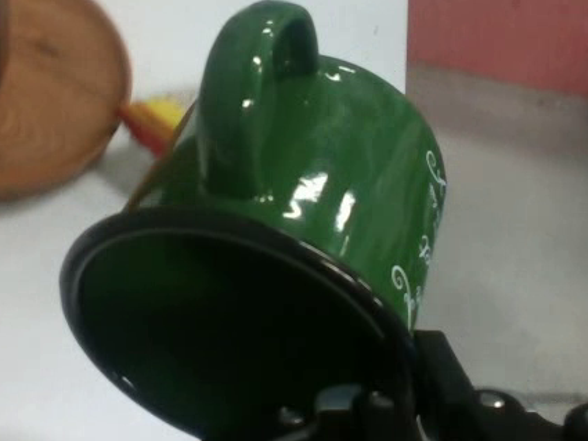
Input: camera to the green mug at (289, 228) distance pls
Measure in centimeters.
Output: That's 15 cm.
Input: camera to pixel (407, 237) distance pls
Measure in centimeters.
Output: That's 18 cm.
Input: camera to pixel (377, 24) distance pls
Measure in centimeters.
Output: That's 54 cm.
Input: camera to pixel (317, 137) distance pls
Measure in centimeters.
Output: That's 17 cm.
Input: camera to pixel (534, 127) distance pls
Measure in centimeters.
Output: That's 138 cm.
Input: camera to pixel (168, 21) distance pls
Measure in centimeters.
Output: That's 50 cm.
